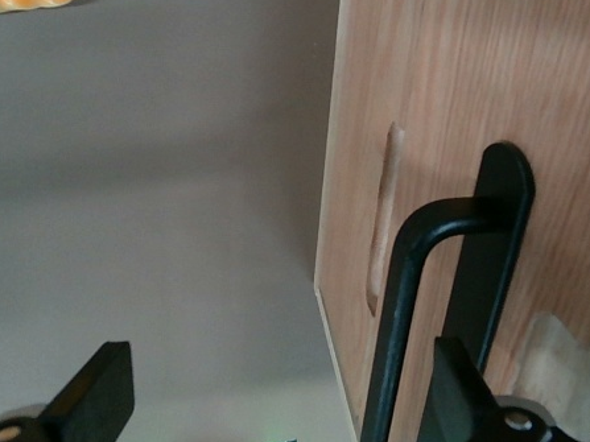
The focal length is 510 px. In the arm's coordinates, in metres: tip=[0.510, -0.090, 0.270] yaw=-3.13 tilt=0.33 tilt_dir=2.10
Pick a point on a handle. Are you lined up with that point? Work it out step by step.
Handle: pixel (409, 284)
Going straight down, the gripper lands at: (242, 79)
Gap right in the image ≈ 0.044 m
Gap up in the image ≈ 0.005 m (measured in the arm's xy plane; from this camera angle, the point appears below the landing spot)
Image right, in the arm's axes = (cos(yaw), sin(yaw)) = (cos(-3.13), sin(-3.13)) = (-1.000, -0.012)
Image up, in the arm's axes = (-sin(yaw), cos(yaw)) = (0.012, -1.000)
Move = gap right × image right + gap up × image up = 0.044 × (-1.000, -0.012) + 0.005 × (0.012, -1.000) = (-0.044, -0.006) m
Goal = tip + move = (0.510, -0.090) + (-0.044, -0.006) = (0.466, -0.096) m
Distance to move = √((-0.044)² + (-0.006)²) = 0.044 m
Lined up (within 0.02 m)? 0.044 ≥ 0.02, so no
